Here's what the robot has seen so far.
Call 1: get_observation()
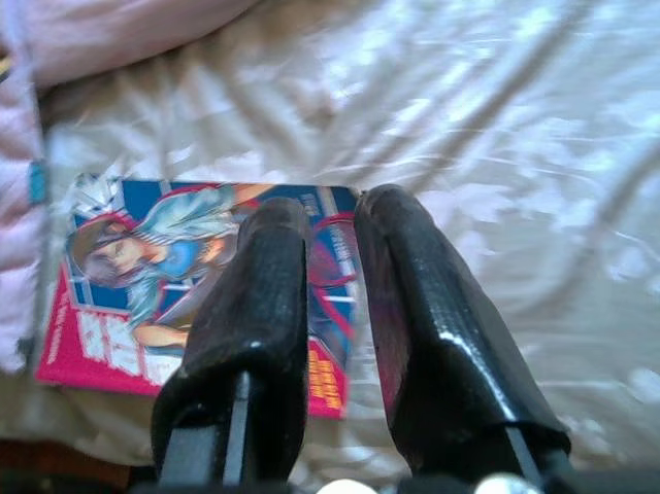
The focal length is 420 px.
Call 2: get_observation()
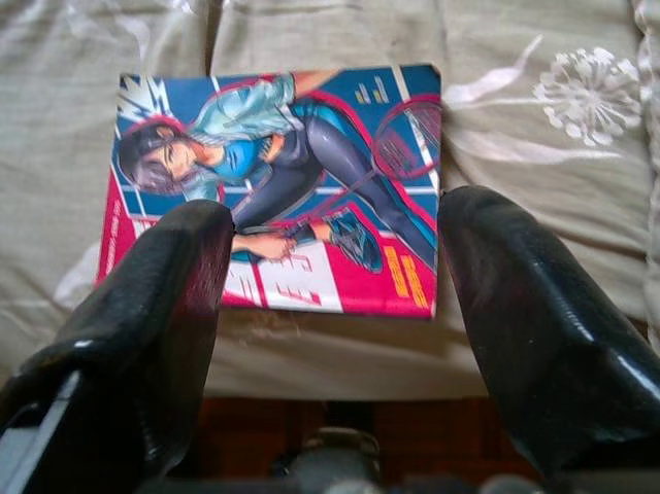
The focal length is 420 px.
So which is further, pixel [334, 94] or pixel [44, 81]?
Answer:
Pixel [44, 81].
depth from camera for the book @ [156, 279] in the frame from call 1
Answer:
28.4 centimetres.
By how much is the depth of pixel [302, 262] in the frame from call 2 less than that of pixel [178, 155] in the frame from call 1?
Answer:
7.1 centimetres.
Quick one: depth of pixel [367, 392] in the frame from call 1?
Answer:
26.6 centimetres.
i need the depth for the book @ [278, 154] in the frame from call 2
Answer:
25.4 centimetres.
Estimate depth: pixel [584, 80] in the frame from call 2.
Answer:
24.1 centimetres.
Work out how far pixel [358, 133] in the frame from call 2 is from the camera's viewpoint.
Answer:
24.7 centimetres.
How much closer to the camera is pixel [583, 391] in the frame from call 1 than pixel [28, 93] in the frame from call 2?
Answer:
4.0 centimetres.
